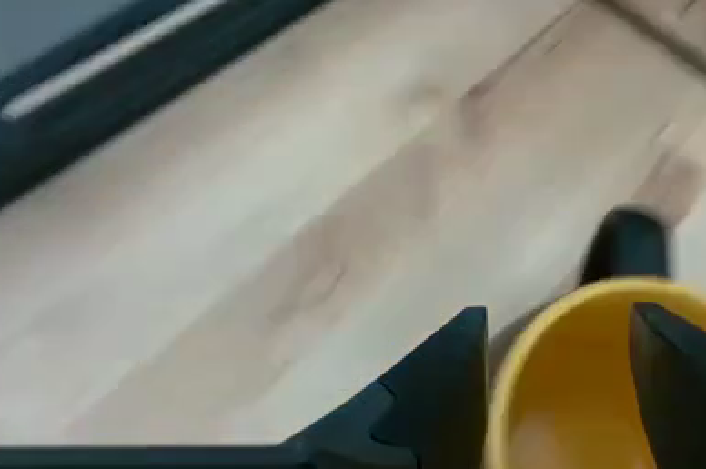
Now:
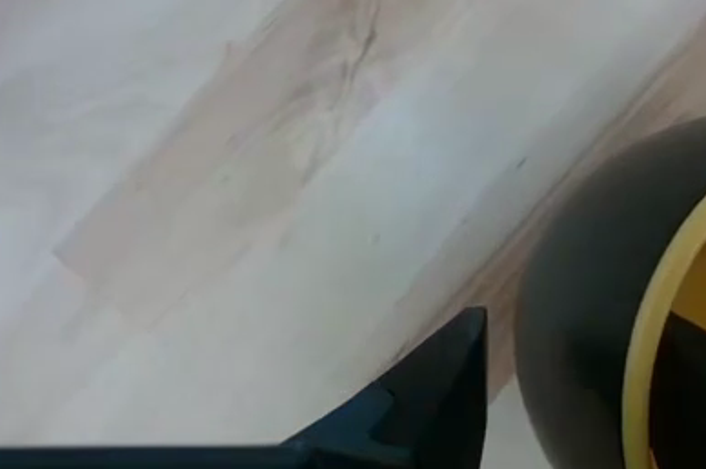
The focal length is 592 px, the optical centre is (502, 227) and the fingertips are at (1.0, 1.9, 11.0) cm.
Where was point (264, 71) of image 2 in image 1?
[262, 292]
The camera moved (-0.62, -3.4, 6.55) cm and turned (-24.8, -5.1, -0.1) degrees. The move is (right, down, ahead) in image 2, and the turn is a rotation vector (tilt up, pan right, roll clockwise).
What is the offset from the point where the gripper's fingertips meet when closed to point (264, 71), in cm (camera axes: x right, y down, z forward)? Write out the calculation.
In image 1: (262, 292)
Lens distortion: small
Corrected for the turn = (262, 292) rotated by (24.8, 5.1, 0.1) degrees = (312, 30)
Shift in x = 312 - 264 = 48 px
Pixels from centre = 312 - 502 = -190 px
Depth = (focal length * move right - pixels from centre * move ahead) / shift = (592 * (-0.62) - (-190) * 6.55) / 48 = (-367.04 - (-1244.5)) / 48 = 877.46 / 48 = 18.3 cm
Right of the camera = (x - centre x) * depth / focal length = (264 - 502) * 18.3 / 592 = -7.4 cm
Down from the camera = (y - centre y) * depth / focal length = (71 - 227) * 18.3 / 592 = -4.8 cm
Offset = (right, down, depth) - fingertips = (-7.4, -4.8, 18.3) - (1.0, 1.9, 11.0) = (-8.4, -6.7, 7.3) cm
Between the fingers? no
